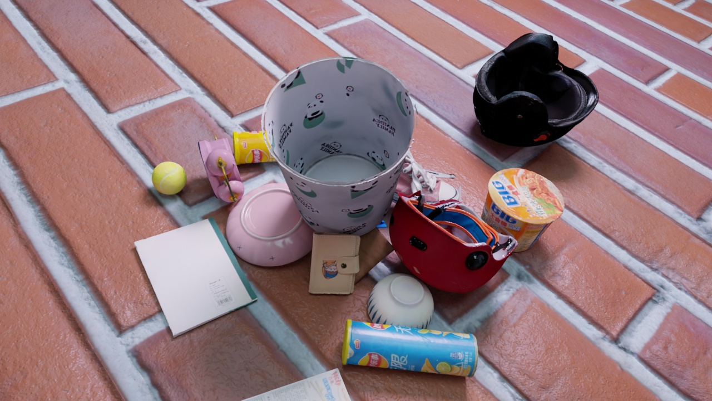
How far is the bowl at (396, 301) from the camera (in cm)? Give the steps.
Edges: (367, 302), (433, 302)
Physical span: about 11.5 cm
Apparent span = 433 - 367 = 66 px
Focal length: about 510 px
Depth = focal length * physical span / apparent span = 510 * 11.5 / 66 = 88.9 cm
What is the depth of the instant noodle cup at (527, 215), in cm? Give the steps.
Edges: (492, 176), (546, 229)
Physical span: about 15.4 cm
Apparent span = sqrt((546 - 492)^2 + (229 - 176)^2) = 76 px
Depth = focal length * physical span / apparent span = 510 * 15.4 / 76 = 103.3 cm
